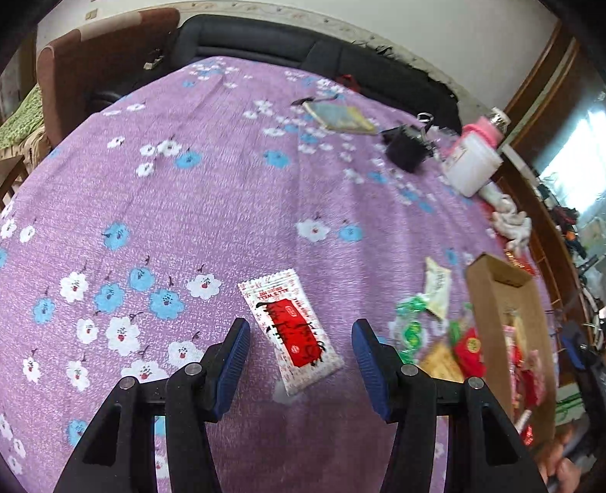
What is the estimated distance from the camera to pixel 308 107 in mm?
327

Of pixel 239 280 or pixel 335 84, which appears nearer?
pixel 239 280

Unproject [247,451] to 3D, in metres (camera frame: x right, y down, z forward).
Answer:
(-0.030, 0.111, 0.090)

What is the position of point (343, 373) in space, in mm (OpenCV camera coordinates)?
(26, 80, 133)

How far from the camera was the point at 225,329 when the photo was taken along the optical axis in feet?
0.42

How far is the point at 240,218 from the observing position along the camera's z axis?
17.5 cm

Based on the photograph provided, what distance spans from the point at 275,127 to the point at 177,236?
19.1cm

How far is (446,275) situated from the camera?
0.19 meters

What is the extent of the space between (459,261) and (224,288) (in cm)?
25.6

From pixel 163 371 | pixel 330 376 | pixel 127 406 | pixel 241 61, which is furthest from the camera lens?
pixel 241 61

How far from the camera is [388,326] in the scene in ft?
0.53

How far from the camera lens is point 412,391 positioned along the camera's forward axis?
0.06 m

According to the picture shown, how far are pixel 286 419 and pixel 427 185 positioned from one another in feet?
1.13

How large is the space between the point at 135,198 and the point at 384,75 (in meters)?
1.40

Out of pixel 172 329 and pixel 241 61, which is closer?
pixel 172 329

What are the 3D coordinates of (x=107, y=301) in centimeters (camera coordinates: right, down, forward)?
(-12.3, 3.2, 10.7)

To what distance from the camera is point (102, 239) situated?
125 mm

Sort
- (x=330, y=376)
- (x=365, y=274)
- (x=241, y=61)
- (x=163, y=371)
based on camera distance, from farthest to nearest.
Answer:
(x=241, y=61) → (x=365, y=274) → (x=330, y=376) → (x=163, y=371)

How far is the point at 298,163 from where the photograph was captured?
0.23m

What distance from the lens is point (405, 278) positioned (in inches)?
7.54

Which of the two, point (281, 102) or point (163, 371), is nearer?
point (163, 371)

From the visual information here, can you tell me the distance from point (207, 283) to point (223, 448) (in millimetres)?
101

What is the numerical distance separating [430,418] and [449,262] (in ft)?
0.73
